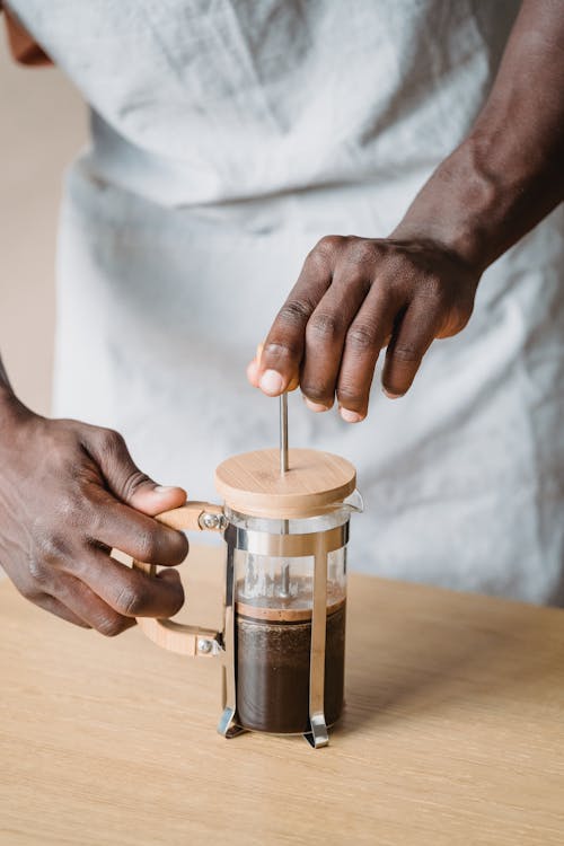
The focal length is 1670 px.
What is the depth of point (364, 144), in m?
1.31
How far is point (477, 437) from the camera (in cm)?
138.7
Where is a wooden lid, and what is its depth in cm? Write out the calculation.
Location: (287, 488)
Edge pixels: (216, 485), (355, 481)
Span in pixels = √((355 − 216)² + (485 − 481)²) = 139 px
Real span ≈ 8.5 cm
Distance = focal length × real span ÷ span in pixels = 1670 × 8.5 ÷ 139 = 102.1 cm
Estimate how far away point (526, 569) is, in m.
1.41
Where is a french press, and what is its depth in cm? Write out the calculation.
Location: (275, 588)
Edge pixels: (272, 730), (282, 398)
Span in pixels = √((282 − 272)² + (730 − 398)²) = 332 px
Real span ≈ 20.4 cm
Distance = focal length × real span ÷ span in pixels = 1670 × 20.4 ÷ 332 = 102.6 cm
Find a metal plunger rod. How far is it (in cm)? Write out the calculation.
Location: (282, 470)
Edge pixels: (282, 394), (284, 595)
Span in pixels = √((284 − 282)² + (595 − 394)²) = 201 px
Real span ≈ 12.4 cm
Distance = focal length × real span ÷ span in pixels = 1670 × 12.4 ÷ 201 = 103.0 cm
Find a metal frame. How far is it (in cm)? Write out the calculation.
Location: (317, 615)
Edge pixels: (285, 536), (308, 741)
Span in pixels = √((308 − 285)² + (741 − 536)²) = 206 px
Real span ≈ 12.5 cm
Distance = focal length × real span ÷ span in pixels = 1670 × 12.5 ÷ 206 = 101.3 cm
